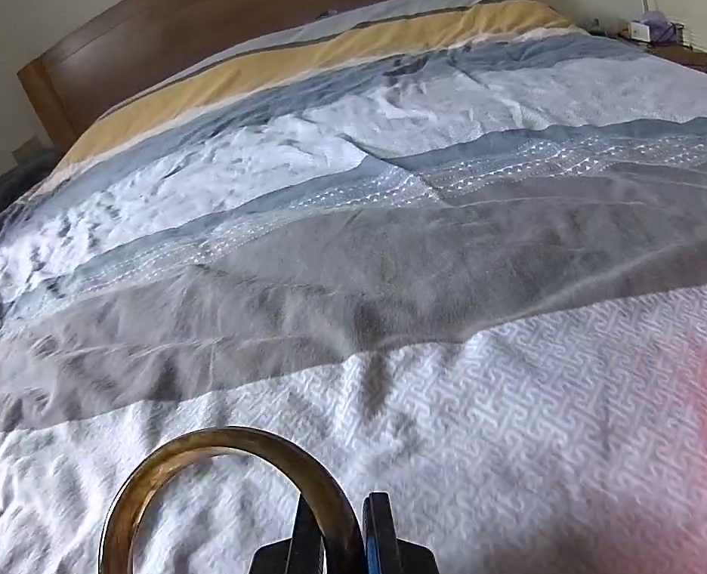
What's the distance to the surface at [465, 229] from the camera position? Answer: About 10.3 in
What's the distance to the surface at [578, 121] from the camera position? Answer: About 15.3 in
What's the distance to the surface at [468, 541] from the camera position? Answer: About 4.8 in
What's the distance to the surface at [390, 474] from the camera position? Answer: About 5.9 in
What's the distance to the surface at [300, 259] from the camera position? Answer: About 11.5 in
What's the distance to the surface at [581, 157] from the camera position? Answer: About 12.4 in
